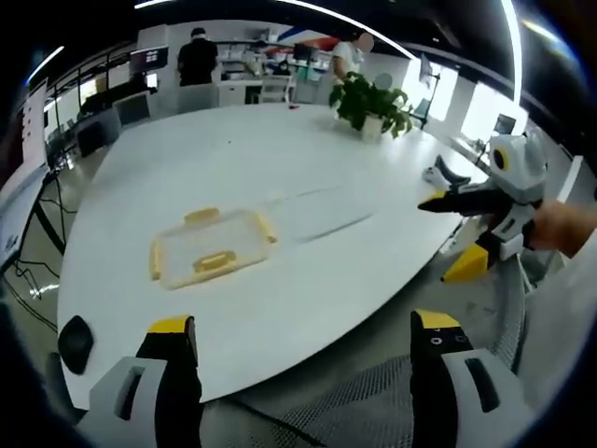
* **which nearer the spot at pixel 428,94 or the spot at pixel 145,169:** the spot at pixel 145,169
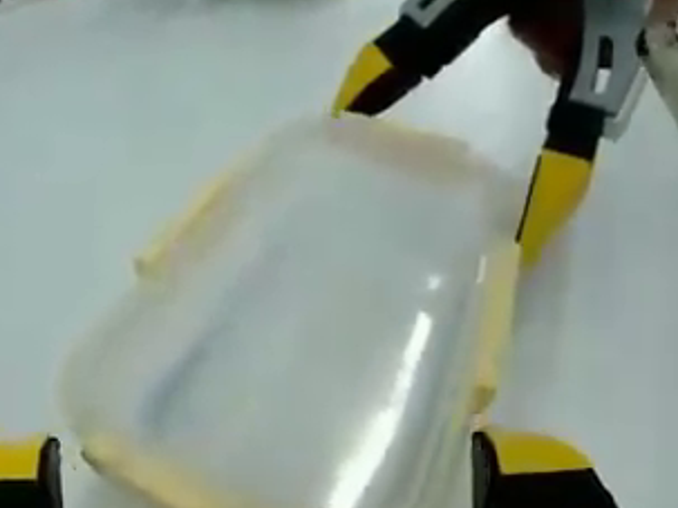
* **which nearer the spot at pixel 202,101 or the spot at pixel 656,323:** the spot at pixel 656,323
